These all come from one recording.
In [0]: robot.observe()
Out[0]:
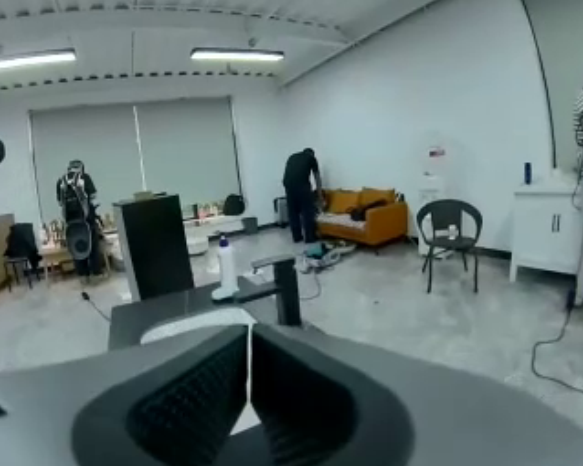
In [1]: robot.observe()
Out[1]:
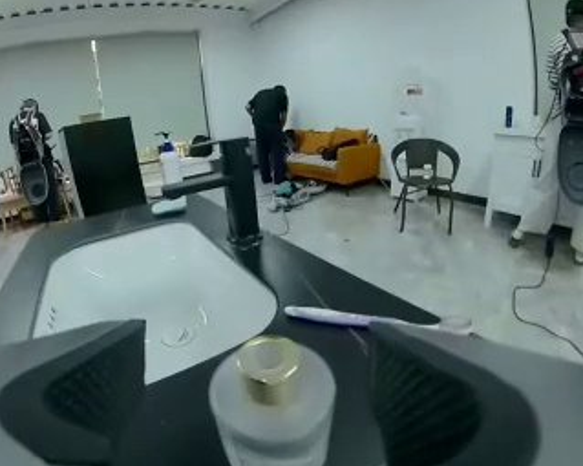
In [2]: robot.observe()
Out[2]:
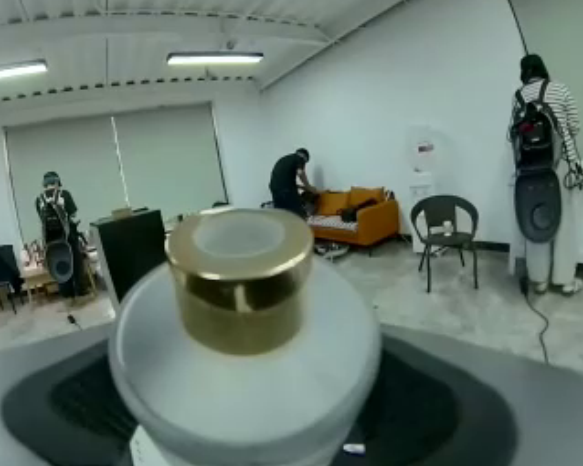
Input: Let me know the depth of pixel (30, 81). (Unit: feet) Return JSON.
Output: {"value_ft": 7.2}
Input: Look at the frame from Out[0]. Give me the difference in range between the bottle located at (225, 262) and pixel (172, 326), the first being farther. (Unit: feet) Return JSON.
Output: {"value_ft": 0.6}
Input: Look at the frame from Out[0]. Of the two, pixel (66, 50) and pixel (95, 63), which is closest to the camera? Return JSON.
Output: {"value": "pixel (66, 50)"}
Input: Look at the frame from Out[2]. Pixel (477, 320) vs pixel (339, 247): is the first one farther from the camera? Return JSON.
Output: {"value": false}
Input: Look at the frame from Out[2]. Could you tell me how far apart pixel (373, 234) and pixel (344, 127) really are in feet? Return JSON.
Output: {"value_ft": 5.0}
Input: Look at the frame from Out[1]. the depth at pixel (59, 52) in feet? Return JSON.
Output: {"value_ft": 8.5}
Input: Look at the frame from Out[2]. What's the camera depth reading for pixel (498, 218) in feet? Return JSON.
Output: {"value_ft": 7.9}
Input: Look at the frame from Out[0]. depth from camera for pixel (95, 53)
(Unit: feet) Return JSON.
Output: {"value_ft": 7.9}
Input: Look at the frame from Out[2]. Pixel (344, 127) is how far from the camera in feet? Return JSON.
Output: {"value_ft": 11.7}
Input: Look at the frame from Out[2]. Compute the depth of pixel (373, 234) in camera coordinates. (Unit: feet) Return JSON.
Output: {"value_ft": 10.2}
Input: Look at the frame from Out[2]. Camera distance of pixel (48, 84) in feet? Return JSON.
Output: {"value_ft": 8.1}
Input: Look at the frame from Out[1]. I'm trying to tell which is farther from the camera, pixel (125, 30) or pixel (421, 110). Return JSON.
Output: {"value": "pixel (125, 30)"}
